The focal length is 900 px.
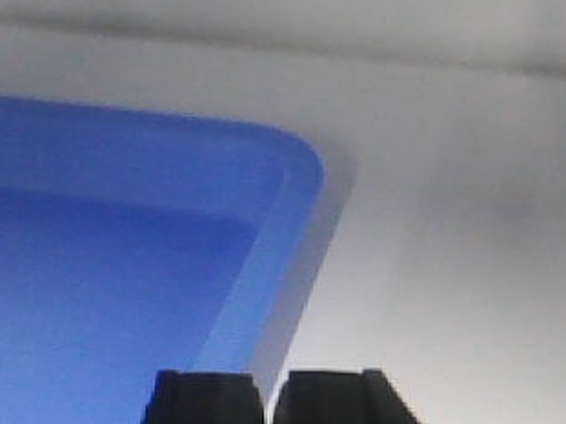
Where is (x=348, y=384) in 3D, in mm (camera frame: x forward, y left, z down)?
(110, -8, 21)

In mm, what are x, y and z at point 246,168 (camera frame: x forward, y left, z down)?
(330, 13, -16)

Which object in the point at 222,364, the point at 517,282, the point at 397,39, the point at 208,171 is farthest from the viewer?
the point at 397,39

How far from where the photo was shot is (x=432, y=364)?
0.904ft

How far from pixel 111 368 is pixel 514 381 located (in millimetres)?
122

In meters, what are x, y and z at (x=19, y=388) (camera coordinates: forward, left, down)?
(0.270, 0.079, 0.053)

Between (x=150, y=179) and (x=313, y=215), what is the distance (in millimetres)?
65

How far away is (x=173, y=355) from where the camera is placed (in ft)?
0.913

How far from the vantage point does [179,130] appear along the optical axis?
0.339 metres

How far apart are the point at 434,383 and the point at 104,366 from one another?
0.330 ft

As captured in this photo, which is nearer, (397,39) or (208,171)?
(208,171)

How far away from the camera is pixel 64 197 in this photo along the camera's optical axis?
1.163ft

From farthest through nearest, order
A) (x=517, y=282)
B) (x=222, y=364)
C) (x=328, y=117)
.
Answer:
1. (x=328, y=117)
2. (x=517, y=282)
3. (x=222, y=364)

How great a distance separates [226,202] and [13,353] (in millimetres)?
96

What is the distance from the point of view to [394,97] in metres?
0.421

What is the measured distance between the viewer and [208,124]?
1.112ft

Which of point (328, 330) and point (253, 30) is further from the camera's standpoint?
point (253, 30)

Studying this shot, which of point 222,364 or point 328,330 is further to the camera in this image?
point 328,330

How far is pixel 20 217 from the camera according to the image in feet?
1.129

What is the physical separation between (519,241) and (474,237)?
0.63 inches

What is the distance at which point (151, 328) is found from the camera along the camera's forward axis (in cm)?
28.9

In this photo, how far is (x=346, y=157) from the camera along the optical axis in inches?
14.87

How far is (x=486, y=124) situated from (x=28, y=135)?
0.641ft
